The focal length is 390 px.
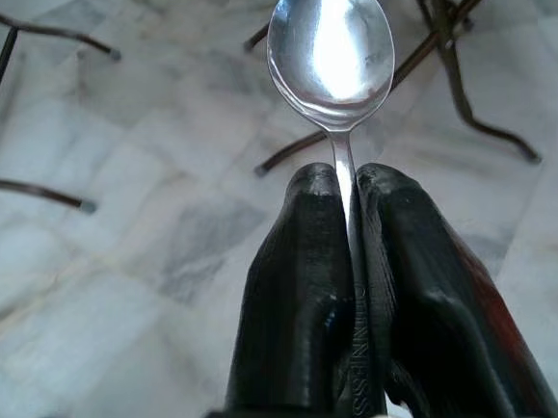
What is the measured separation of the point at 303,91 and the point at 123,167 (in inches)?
35.11

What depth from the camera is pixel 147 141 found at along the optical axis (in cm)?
94.8

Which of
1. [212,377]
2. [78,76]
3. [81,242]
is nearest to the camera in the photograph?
[212,377]

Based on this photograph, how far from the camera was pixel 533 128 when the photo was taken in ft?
2.99

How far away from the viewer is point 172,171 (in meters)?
0.91

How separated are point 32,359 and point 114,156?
0.46 metres

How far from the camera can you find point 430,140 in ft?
2.98

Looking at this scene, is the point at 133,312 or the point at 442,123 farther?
the point at 442,123

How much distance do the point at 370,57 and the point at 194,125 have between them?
2.954 ft

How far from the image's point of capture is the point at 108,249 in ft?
2.74

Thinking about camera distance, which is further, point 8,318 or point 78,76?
point 78,76

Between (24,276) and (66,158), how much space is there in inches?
11.27

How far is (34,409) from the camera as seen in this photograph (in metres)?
0.71

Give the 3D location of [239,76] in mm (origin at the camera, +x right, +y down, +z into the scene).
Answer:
(-107, -357, 1036)

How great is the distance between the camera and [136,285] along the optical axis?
802mm

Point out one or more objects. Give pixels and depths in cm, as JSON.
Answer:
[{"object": "spoon", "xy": [332, 59], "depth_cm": 11.2}]

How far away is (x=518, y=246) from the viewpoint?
80.4cm

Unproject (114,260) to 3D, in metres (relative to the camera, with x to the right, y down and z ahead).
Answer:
(-0.346, 0.108, 0.826)
